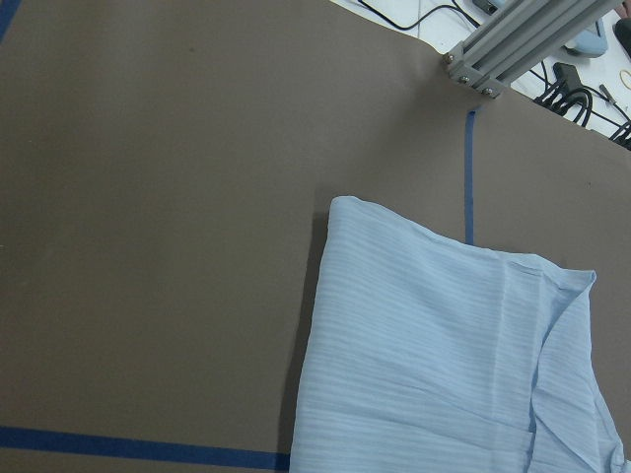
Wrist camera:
<question>How far into the scene is the spot at pixel (211,244), counting from the camera?</question>
<answer>Relative to the camera, the spot at pixel (211,244) sits at a depth of 316 mm.</answer>
<question>Determine the distance from the spot at pixel (233,349) to the spot at pixel (26,345).</question>
<answer>The actual distance between the spot at pixel (233,349) and the spot at pixel (26,345) is close to 117 mm.</answer>
<question>Which has more distance from the camera: the spot at pixel (485,37) or the spot at pixel (523,149)?</question>
<answer>Between the spot at pixel (523,149) and the spot at pixel (485,37), the one lying at greater depth is the spot at pixel (523,149).</answer>
<question>what is distance of the spot at pixel (544,454) to the camera</question>
<answer>The distance from the camera to the spot at pixel (544,454) comes out to 383 mm.</answer>
<question>The spot at pixel (479,34) is it farther from camera than the spot at pixel (233,349)?</question>
<answer>Yes.</answer>
<question>Need depth of the spot at pixel (26,345) from the camera.</question>
<answer>In camera coordinates, the spot at pixel (26,345) has a depth of 253 mm.</answer>
